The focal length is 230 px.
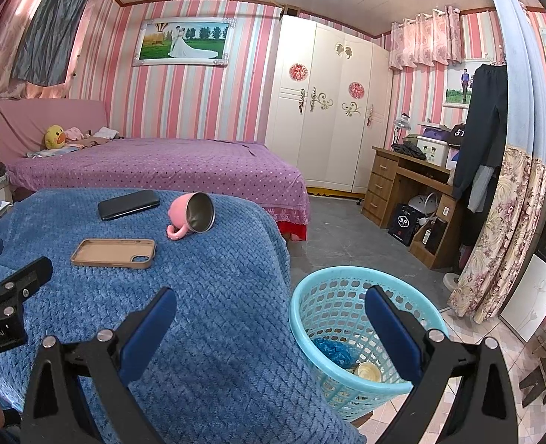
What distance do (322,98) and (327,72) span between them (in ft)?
1.127

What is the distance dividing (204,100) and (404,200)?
266.2 centimetres

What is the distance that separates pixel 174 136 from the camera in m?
2.735

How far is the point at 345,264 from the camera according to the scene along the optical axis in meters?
1.390

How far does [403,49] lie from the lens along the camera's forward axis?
1.952 meters

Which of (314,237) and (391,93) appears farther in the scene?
(391,93)

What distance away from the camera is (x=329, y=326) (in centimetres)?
42.2

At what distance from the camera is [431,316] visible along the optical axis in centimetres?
28.5

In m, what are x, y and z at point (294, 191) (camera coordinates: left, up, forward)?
(-0.114, 0.159, 1.202)

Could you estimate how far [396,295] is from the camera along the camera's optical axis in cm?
36.5

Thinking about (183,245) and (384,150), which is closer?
(183,245)

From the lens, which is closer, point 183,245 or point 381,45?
point 183,245

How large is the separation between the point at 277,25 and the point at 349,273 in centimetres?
340.2

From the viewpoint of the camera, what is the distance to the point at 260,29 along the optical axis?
2321 mm

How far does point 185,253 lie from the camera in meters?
0.361

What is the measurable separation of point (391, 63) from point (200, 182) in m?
2.915

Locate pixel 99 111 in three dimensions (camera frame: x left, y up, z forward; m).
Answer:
(2.303, 1.462, 2.145)

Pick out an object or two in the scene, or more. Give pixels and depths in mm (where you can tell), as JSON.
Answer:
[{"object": "purple bed", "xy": [157, 161], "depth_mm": 1112}, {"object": "black phone", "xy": [128, 204], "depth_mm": 465}, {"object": "small cream cup", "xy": [368, 371], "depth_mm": 355}, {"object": "wooden desk", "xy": [411, 183]}, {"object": "light blue plastic basket", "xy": [328, 295], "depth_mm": 392}, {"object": "crumpled blue wrapper", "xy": [332, 349], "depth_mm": 395}]
